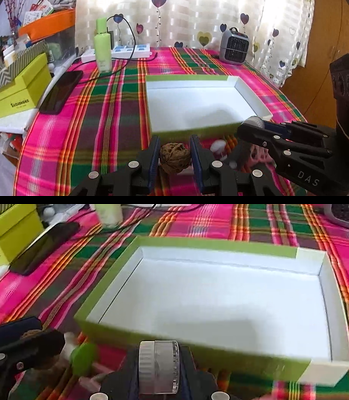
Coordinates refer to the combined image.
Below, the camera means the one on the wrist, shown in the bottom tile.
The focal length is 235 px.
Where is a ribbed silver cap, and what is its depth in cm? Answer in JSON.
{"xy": [159, 372], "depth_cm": 10.2}
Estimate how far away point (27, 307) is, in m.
0.297
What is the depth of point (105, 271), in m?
0.320
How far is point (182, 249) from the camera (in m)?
0.292
